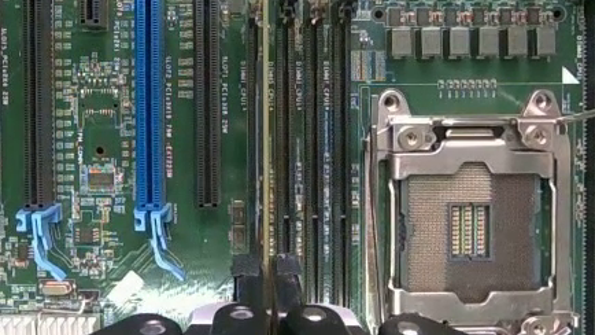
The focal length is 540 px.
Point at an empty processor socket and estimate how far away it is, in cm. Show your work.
Pixel: (473, 217)
Edge pixels: (389, 223), (571, 222)
Size in pixels = √((571 - 389)² + (223 - 222)²) = 182 px
Real size ≈ 6.8 cm
Distance from the camera = focal length · real size / size in pixels = 540 · 6.8 / 182 = 20.2 cm
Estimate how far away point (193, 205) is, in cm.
19.8
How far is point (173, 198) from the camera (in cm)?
19.9
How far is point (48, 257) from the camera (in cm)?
19.9
